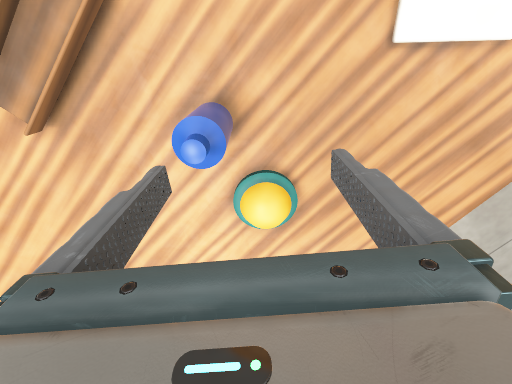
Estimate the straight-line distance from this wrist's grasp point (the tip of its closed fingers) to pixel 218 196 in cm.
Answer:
31.2

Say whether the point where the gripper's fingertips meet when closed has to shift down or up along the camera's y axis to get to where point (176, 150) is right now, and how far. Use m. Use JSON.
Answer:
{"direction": "up", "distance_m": 0.037}

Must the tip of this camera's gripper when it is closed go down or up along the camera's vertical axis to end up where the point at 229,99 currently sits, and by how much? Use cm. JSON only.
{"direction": "up", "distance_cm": 13.7}

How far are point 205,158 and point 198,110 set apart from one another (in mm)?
75

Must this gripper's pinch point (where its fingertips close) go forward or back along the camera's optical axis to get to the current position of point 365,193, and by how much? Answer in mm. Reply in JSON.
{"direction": "back", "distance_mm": 69}

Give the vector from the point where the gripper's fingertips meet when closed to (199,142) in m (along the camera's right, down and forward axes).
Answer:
(-0.059, -0.041, 0.092)

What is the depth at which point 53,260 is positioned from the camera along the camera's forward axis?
0.346ft

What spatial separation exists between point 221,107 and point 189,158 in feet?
0.49

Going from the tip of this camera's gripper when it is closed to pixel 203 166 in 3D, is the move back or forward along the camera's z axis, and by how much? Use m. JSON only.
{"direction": "forward", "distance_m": 0.140}

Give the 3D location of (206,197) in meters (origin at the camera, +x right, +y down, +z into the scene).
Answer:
(-0.097, 0.011, 0.512)

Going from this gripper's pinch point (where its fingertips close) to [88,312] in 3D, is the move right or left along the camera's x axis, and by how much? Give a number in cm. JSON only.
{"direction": "left", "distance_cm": 3.7}

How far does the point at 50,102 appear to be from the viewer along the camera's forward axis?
39.9cm

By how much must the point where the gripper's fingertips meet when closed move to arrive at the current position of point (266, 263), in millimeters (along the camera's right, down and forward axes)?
(9, 37, -131)

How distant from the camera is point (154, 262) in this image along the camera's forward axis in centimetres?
58.3

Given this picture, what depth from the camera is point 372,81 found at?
1.382 ft

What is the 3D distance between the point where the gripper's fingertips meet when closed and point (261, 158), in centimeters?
27.4

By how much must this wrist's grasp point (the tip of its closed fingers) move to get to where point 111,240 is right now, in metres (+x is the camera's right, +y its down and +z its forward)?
(-0.064, 0.040, -0.081)

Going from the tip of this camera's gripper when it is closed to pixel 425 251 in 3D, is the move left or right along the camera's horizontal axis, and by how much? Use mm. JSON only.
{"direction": "right", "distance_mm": 54}

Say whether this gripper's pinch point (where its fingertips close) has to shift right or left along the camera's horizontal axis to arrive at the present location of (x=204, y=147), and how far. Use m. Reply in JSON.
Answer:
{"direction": "left", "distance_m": 0.054}

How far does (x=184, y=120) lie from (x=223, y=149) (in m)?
0.06
